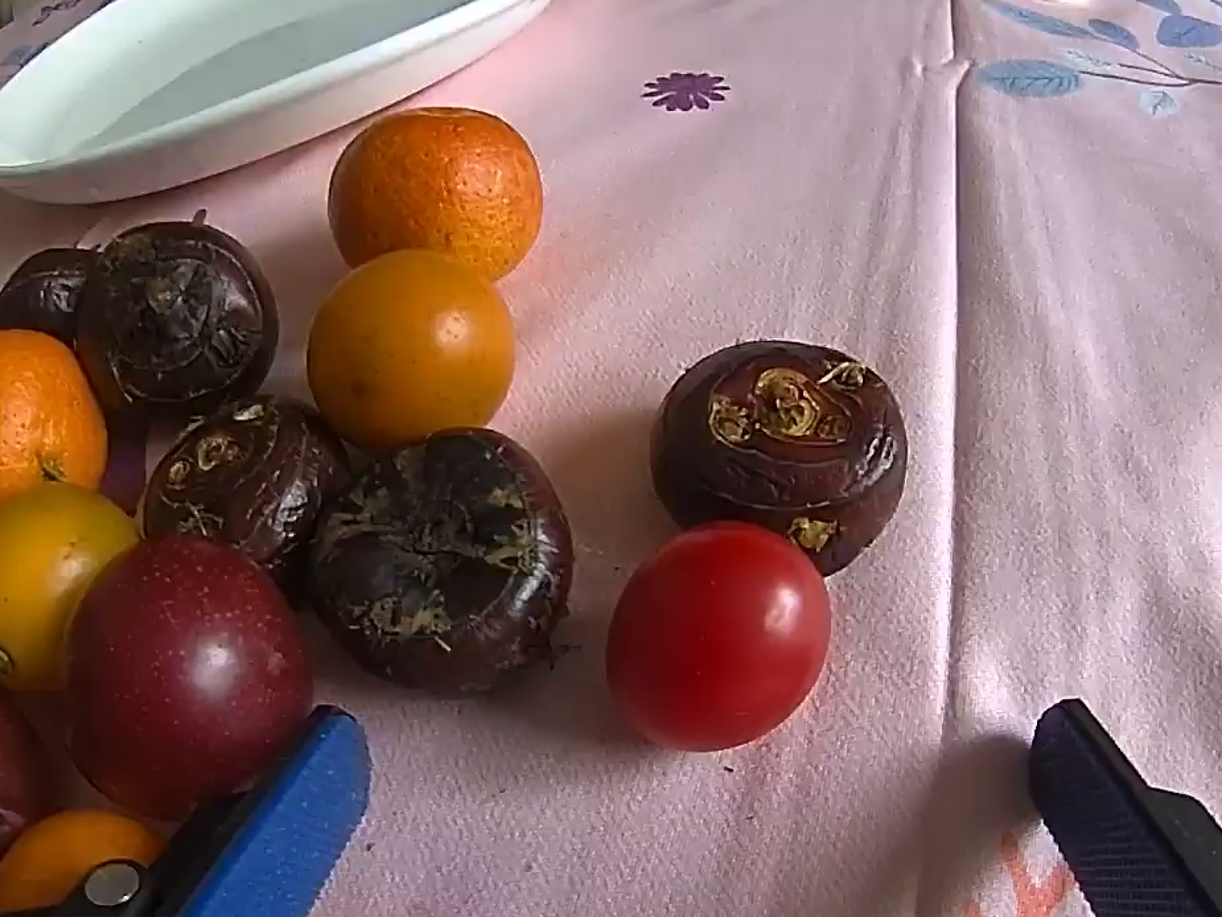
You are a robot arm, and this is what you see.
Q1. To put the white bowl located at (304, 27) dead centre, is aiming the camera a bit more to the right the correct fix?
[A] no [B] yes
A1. A

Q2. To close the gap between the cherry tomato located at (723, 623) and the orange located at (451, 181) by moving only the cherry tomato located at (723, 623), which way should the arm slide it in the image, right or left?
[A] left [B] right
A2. A

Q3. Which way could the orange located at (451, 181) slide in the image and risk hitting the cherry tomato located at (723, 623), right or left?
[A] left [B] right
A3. B

